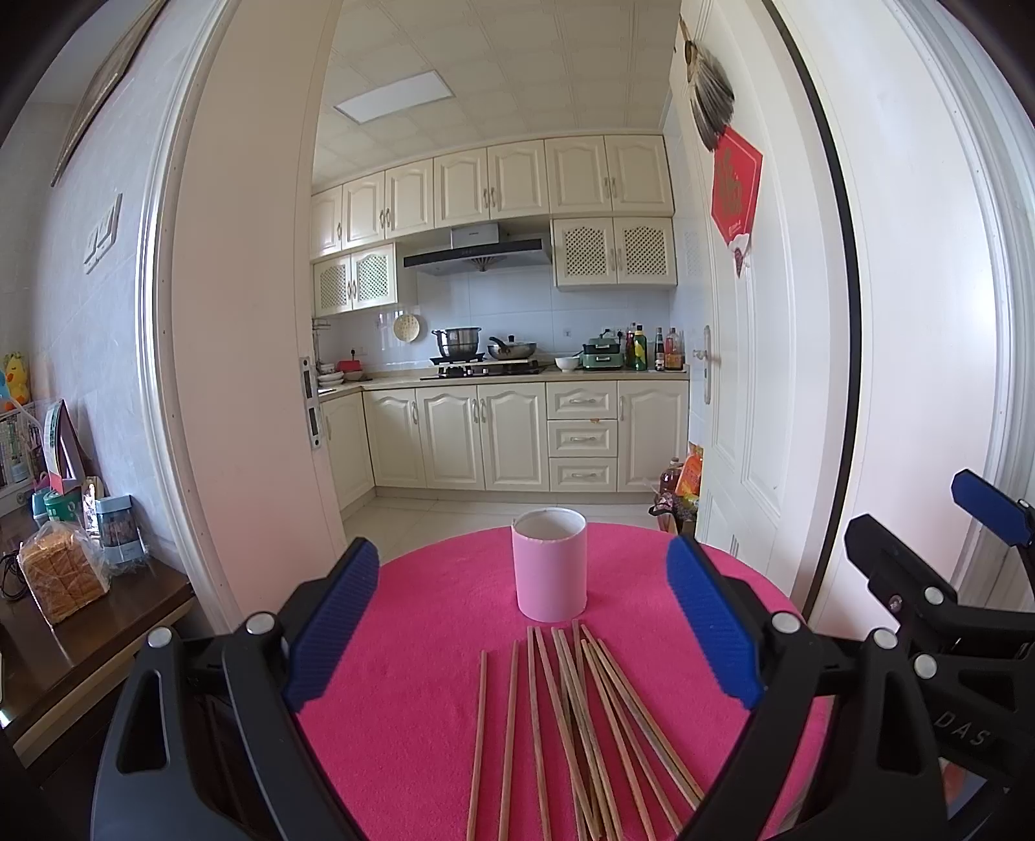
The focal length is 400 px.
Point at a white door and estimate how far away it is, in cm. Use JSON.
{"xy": [762, 389], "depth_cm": 79.0}
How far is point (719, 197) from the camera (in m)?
0.894
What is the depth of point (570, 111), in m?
1.792
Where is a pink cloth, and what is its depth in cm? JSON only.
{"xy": [414, 712], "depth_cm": 29.0}
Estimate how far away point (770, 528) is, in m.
0.732
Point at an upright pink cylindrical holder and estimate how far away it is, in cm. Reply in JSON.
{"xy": [549, 563], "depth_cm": 38.9}
